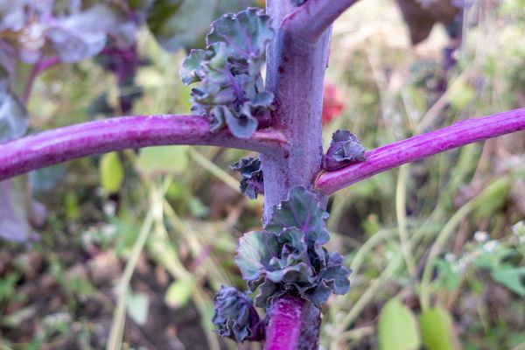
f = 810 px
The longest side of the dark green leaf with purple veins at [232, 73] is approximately 2.2 inches.
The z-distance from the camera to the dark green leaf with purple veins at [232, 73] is 15.5 inches.
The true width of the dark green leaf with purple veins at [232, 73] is 1.5 inches.
